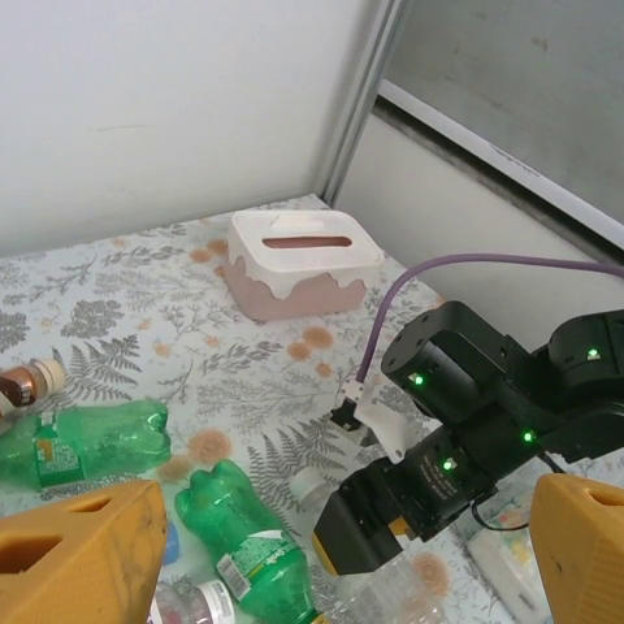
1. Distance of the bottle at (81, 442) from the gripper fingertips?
about 37.1 centimetres
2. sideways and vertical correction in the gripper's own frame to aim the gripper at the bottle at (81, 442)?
20.5 centimetres to the left, 19.1 centimetres down
